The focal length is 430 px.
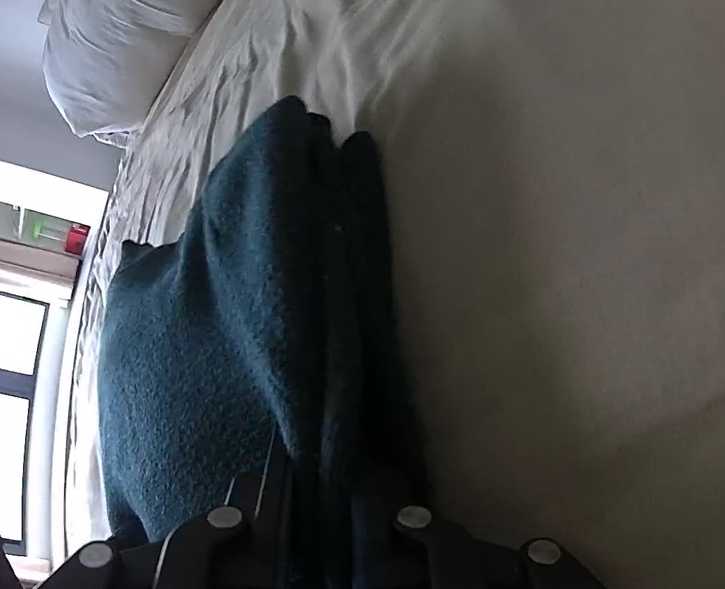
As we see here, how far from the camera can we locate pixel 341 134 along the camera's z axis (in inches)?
7.54

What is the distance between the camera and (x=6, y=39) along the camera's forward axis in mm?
1186

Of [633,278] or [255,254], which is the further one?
[255,254]

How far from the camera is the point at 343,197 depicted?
153 mm

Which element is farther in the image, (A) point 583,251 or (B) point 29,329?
(B) point 29,329

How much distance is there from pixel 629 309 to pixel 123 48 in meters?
1.15

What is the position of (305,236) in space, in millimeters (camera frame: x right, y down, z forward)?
(-18, -18, 134)

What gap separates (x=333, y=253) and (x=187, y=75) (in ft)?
2.58

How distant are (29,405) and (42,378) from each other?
188mm

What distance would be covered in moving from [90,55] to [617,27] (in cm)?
117.2

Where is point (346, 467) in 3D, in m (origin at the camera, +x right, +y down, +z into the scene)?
(-0.003, 0.041, 0.096)

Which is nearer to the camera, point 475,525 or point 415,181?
point 475,525

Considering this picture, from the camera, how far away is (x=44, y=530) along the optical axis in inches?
60.98

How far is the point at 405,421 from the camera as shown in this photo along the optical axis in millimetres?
115

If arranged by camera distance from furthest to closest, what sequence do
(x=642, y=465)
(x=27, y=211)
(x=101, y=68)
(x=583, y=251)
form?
(x=27, y=211), (x=101, y=68), (x=583, y=251), (x=642, y=465)

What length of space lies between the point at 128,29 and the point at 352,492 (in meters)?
1.11

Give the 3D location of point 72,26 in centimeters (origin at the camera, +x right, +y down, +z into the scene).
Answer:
(-72.2, -72.4, 76.1)

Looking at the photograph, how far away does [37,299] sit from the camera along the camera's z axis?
2.13 meters

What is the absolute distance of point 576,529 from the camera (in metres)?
0.07

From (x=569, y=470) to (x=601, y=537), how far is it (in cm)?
1.7

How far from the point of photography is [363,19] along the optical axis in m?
0.21

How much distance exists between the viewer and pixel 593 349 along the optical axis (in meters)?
0.08

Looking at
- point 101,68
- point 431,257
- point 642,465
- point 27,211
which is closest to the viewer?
point 642,465
